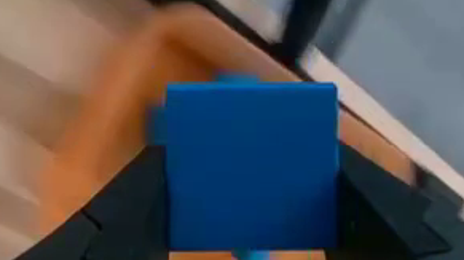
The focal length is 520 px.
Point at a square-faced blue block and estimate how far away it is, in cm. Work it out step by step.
Location: (252, 147)
Opposite edges: (166, 166), (337, 166)
Apparent span = 337 - 166 = 171 px
Physical span ≈ 3.0 cm
Depth = focal length * physical span / apparent span = 520 * 3.0 / 171 = 9.1 cm
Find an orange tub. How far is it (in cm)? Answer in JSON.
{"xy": [185, 48], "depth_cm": 29.6}
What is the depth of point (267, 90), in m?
0.094
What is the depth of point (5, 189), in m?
0.266
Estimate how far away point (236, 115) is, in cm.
9.4
